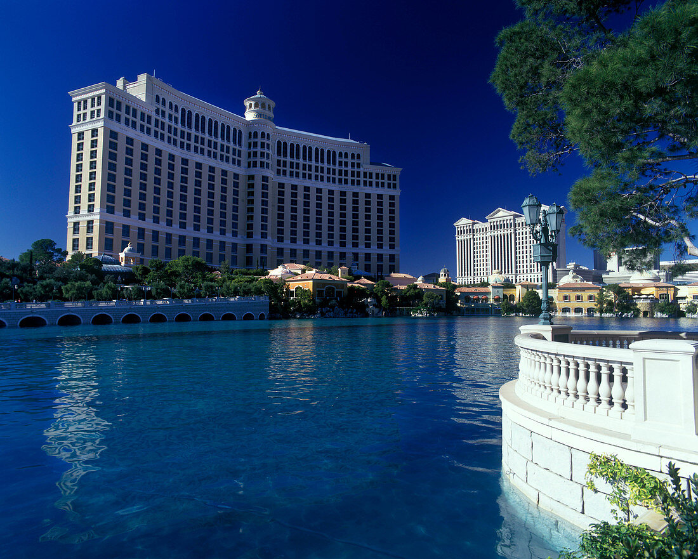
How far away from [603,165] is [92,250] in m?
76.2

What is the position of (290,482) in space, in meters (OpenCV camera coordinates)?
(-0.77, 2.69, 5.61)

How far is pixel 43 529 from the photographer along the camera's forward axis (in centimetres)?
452

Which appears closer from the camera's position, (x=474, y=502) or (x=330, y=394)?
(x=474, y=502)

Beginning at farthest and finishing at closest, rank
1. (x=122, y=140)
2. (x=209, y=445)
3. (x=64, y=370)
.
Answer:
(x=122, y=140)
(x=64, y=370)
(x=209, y=445)

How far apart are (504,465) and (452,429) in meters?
2.29

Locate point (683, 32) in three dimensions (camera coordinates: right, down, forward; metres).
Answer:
(4.97, -3.68, 6.29)

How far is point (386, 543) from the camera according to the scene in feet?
14.1

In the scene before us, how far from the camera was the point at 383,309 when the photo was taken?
78250mm

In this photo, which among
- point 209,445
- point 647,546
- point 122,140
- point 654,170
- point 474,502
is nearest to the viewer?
point 647,546

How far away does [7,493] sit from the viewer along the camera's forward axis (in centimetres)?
530

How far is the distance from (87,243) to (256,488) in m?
76.9

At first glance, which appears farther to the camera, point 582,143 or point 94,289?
point 94,289

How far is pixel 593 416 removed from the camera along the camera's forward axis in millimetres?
4094

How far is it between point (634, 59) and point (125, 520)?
9.63 m

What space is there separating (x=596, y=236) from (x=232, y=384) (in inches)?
398

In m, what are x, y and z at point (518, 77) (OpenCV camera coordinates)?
(4.41, -5.26, 11.04)

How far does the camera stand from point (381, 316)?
251ft

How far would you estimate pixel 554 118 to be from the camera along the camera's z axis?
433 inches

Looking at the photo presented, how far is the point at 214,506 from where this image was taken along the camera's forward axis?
4988 millimetres

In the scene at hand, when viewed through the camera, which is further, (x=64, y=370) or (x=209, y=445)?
(x=64, y=370)

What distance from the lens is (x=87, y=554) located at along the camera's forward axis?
13.3 ft

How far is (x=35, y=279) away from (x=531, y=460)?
6190cm
